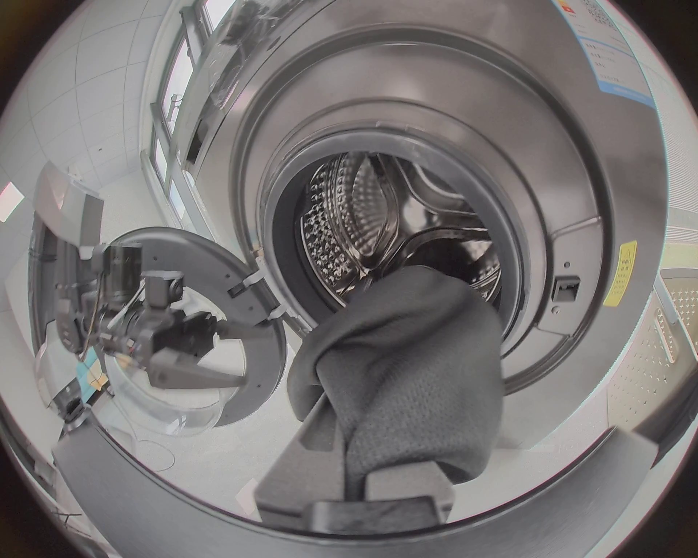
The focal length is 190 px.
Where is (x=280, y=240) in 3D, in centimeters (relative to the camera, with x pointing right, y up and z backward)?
(-10.2, 5.6, -26.7)

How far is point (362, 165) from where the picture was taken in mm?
416

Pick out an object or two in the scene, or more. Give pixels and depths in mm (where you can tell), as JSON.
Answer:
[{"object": "open door", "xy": [217, 291], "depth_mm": 270}, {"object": "garment", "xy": [414, 364]}]

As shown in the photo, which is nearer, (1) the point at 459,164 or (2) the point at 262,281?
(1) the point at 459,164

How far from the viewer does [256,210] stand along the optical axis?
0.24 m

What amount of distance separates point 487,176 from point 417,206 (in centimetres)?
30.8

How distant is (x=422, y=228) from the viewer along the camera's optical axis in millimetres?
409

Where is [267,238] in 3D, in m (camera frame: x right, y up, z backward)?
(-0.116, 0.057, -0.251)

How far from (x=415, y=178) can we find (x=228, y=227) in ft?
1.23

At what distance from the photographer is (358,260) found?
0.56 m

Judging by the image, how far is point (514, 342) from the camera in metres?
0.15

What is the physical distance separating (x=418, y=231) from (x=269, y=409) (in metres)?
0.79

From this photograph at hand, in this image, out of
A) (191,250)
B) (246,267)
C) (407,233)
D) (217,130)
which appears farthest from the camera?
(407,233)

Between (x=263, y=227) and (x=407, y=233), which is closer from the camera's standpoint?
(x=263, y=227)

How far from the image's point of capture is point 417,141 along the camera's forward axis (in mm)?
103

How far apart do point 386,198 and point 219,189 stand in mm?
340

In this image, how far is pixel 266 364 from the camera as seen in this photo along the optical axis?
34.5 cm

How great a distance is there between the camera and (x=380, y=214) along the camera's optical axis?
0.46 meters
